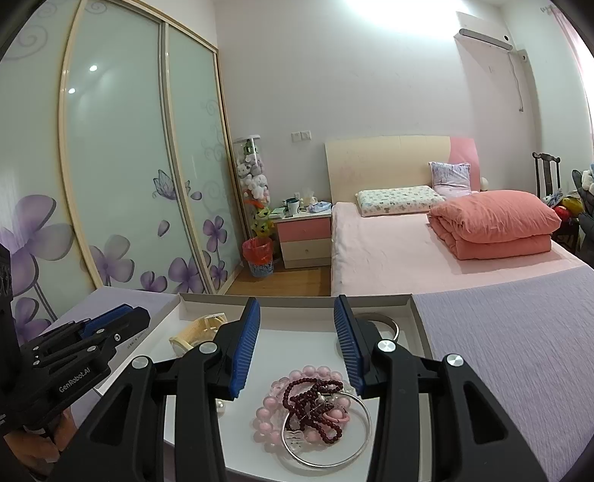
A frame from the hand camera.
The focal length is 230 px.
distance from camera to the point at 177,131?
1) 1.3 meters
2) 0.6 meters
Answer: 1
How far off is the point at 298,246 from whoever took this picture?
1) 1.3 meters
2) 1.9 meters
3) 0.9 meters
4) 0.6 meters
Answer: 2
Which sits further from the lens, the point at 463,255 or the point at 392,65?
1) the point at 463,255
2) the point at 392,65
Answer: 2
Compute the norm of the vector from the point at 278,92 to the point at 377,165.
1) 2.1 meters
2) 1.1 meters
Answer: 2
distance from the point at 392,65 to the point at 177,131?
1) 3.5 meters
2) 0.5 meters
3) 1.9 meters
4) 1.0 meters
Answer: 3
What distance is there between the point at 463,255 and the point at 298,246?
1) 1.3 meters
2) 2.6 meters
Answer: 1
What's the camera's distance to the point at 246,68?
1) 0.7 meters
2) 2.8 meters
3) 1.8 meters
4) 1.1 meters
Answer: 3
